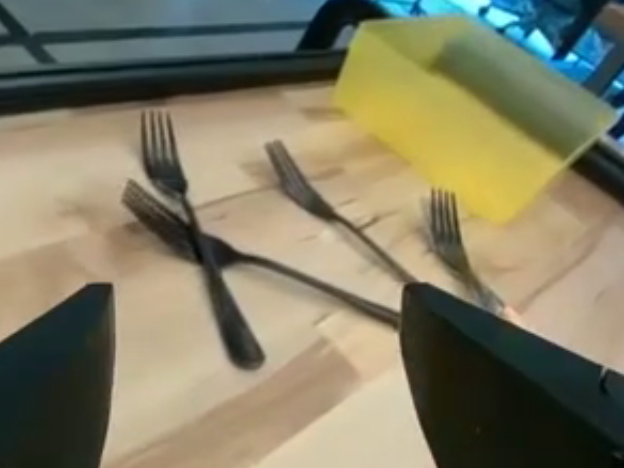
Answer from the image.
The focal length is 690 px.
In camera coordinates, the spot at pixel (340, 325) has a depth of 14.4 in.
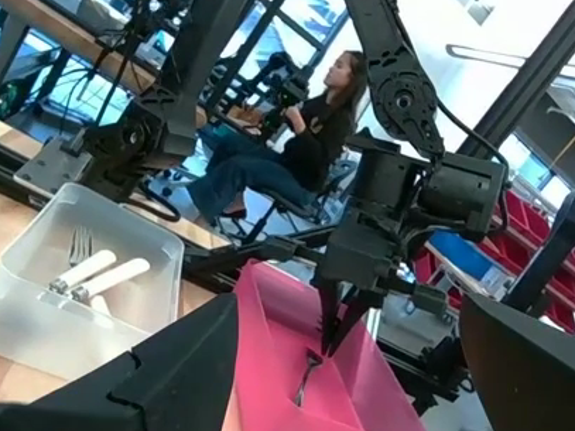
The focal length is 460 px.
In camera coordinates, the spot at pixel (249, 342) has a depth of 17.7 in.
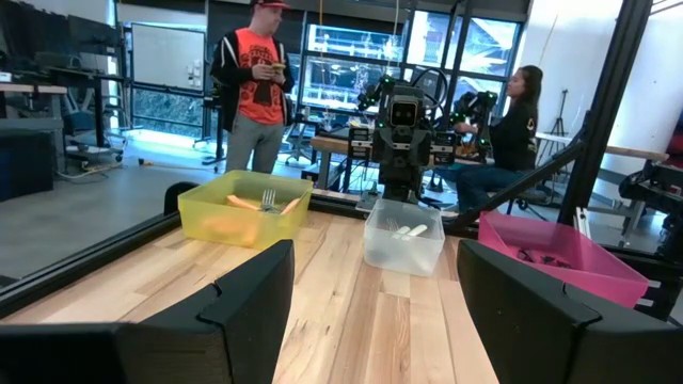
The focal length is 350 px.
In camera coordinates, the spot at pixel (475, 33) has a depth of 163.4 in.
